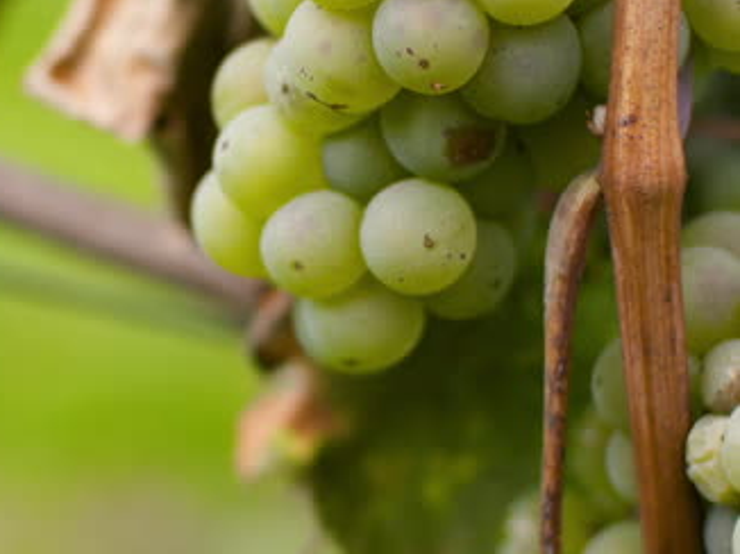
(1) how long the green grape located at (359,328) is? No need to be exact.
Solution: 14 millimetres.
